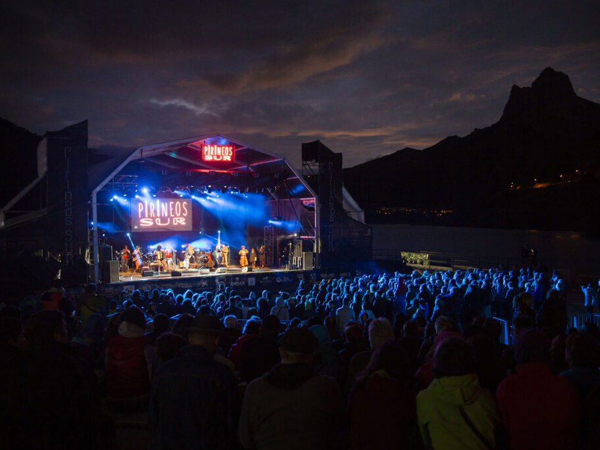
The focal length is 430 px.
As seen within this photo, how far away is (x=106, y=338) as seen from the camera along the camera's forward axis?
414cm

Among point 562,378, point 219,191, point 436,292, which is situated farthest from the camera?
point 219,191

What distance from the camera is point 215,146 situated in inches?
721

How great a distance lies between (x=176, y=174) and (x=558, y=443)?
62.0 ft

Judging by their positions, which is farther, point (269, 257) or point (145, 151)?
point (269, 257)

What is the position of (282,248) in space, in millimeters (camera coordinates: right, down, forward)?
(-908, 1196, 22014)

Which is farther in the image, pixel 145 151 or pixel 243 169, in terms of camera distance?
pixel 243 169

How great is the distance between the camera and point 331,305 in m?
7.88

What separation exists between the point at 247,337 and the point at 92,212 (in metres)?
12.8

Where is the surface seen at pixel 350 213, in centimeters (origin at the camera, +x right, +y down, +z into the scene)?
(279, -63, 2371)

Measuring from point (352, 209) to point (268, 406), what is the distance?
22.1 m

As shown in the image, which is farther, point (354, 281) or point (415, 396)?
point (354, 281)

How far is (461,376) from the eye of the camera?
213 cm

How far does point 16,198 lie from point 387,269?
53.7 ft

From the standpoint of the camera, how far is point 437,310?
276 inches

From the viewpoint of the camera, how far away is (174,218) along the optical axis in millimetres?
19956

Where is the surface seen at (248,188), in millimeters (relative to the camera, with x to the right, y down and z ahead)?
(-2530, -1767, 21213)

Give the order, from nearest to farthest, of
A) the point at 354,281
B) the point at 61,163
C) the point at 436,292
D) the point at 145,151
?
the point at 436,292
the point at 354,281
the point at 61,163
the point at 145,151

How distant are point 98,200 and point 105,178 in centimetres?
483

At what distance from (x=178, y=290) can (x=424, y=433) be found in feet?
50.5

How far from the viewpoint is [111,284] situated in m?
14.8

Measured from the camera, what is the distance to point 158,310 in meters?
7.04

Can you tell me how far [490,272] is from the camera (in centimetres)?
1301
